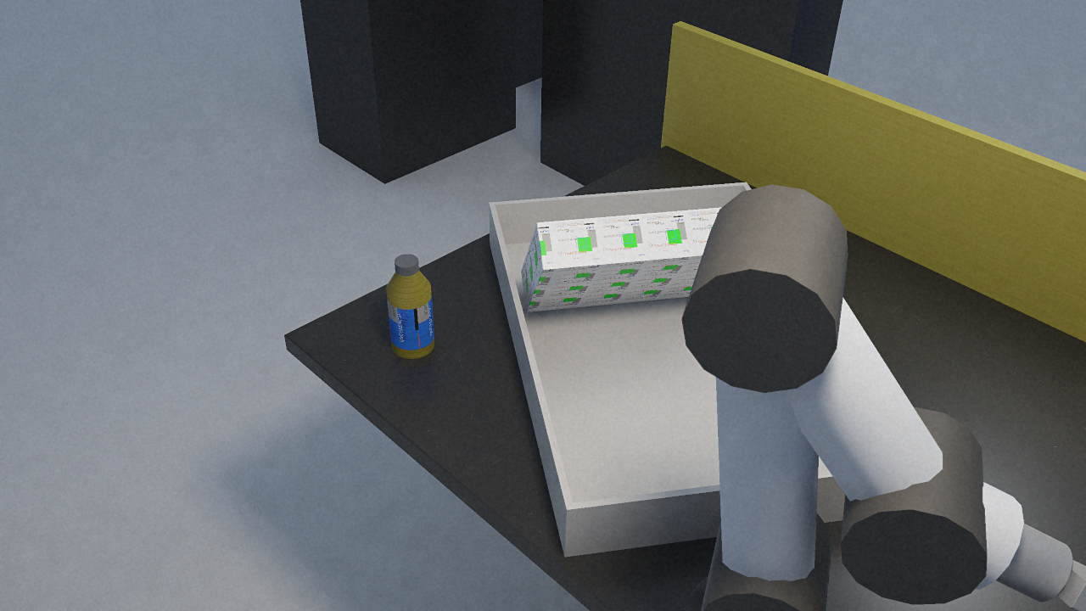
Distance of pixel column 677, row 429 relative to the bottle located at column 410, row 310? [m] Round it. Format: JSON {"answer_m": 0.4}
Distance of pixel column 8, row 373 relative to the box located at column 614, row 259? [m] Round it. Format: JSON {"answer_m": 1.7}
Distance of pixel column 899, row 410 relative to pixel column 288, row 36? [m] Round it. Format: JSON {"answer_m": 3.6}
